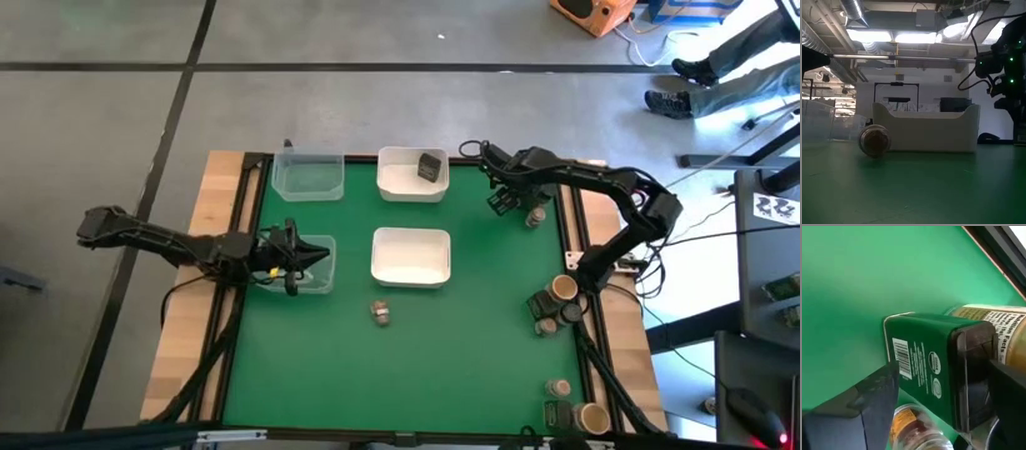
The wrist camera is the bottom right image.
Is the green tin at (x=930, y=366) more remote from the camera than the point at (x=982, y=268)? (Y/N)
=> N
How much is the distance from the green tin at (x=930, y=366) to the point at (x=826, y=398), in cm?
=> about 9.3 cm
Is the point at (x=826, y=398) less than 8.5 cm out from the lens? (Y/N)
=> N
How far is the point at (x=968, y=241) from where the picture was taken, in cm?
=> about 17.8 cm
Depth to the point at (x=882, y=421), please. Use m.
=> about 0.080 m
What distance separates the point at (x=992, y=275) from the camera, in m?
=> about 0.194 m
